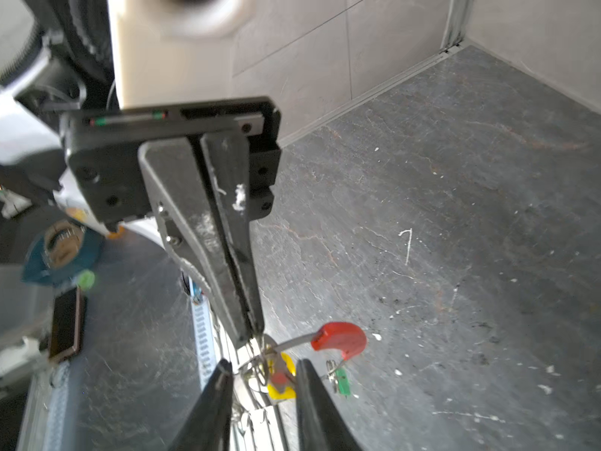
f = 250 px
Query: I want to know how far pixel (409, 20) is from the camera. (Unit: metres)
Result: Around 0.674 m.
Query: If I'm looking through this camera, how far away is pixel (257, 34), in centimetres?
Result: Around 54.8 cm.
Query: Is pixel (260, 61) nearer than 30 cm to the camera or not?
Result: Nope.
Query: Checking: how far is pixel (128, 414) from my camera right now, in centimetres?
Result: Around 44.9 cm.
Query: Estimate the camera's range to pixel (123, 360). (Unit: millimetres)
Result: Around 501 mm.
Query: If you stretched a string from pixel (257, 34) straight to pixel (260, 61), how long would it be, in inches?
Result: Around 2.0 in.
